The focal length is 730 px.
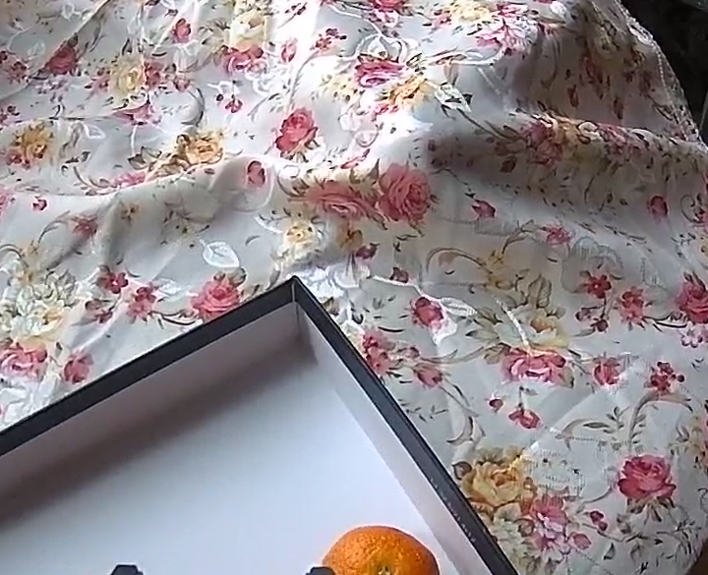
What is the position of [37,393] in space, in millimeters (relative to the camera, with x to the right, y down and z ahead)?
(-138, 44, 297)

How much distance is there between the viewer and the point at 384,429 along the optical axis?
26.7cm

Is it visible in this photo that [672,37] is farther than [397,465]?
Yes

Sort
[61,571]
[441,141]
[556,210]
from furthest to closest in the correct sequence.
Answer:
[556,210] > [441,141] > [61,571]

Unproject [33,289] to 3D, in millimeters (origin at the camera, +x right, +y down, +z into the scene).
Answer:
(-155, -2, 334)

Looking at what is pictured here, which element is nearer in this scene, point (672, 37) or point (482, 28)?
point (482, 28)

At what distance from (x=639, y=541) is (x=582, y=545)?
28 millimetres

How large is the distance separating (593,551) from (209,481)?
0.155m

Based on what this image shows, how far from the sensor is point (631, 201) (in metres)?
0.361

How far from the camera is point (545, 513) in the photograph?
0.272m

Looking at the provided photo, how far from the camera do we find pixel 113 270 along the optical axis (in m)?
0.337

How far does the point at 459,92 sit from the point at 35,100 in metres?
0.279

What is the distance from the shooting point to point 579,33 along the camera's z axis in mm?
379

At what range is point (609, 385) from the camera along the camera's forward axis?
30.6 centimetres

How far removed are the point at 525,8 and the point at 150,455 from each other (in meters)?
0.297

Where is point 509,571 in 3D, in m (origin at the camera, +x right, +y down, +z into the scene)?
(0.052, 0.088, 0.219)

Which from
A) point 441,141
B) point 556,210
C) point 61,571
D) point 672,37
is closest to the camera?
point 61,571

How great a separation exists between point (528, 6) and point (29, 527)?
0.357 meters

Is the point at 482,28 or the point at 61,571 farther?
the point at 482,28

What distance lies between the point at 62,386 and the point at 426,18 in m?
0.270

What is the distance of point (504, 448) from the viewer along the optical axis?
0.288 meters

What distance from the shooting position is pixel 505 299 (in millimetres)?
333

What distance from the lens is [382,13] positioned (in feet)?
1.285
